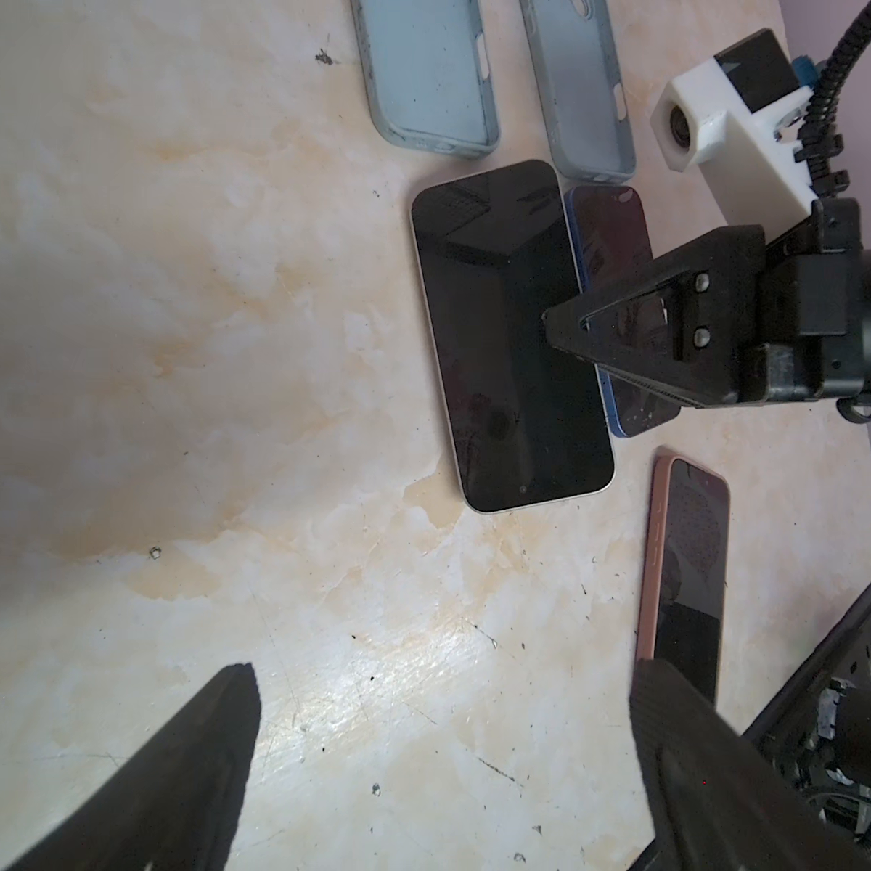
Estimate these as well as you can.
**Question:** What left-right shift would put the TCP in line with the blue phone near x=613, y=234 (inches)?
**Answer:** right: 4.4 inches

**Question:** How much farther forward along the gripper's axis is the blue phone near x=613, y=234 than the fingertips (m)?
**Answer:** roughly 0.264 meters

